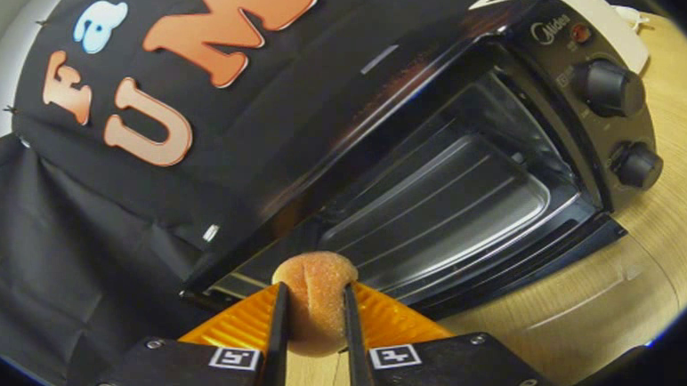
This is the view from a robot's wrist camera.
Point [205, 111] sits 0.62 m from the camera.
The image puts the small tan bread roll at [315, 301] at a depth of 0.12 m.
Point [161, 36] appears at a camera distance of 0.47 m.
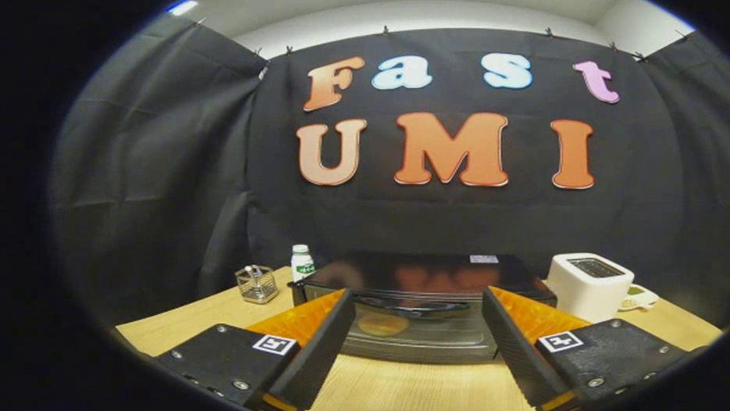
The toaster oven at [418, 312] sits 0.30 m from the camera.
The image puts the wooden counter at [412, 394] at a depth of 0.28 m.
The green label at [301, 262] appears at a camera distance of 0.62 m.
